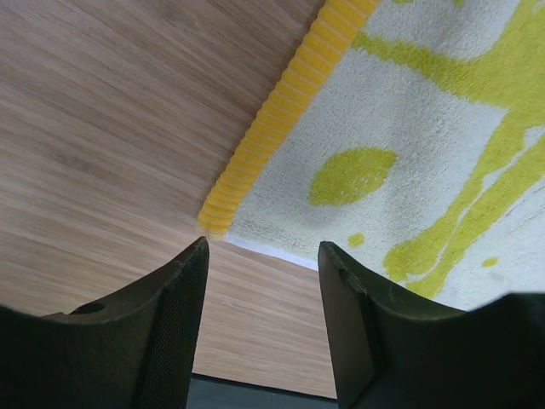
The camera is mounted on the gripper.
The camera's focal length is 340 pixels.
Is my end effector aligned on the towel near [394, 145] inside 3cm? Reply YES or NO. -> NO
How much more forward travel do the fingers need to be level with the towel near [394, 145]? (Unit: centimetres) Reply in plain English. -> 3cm ahead.
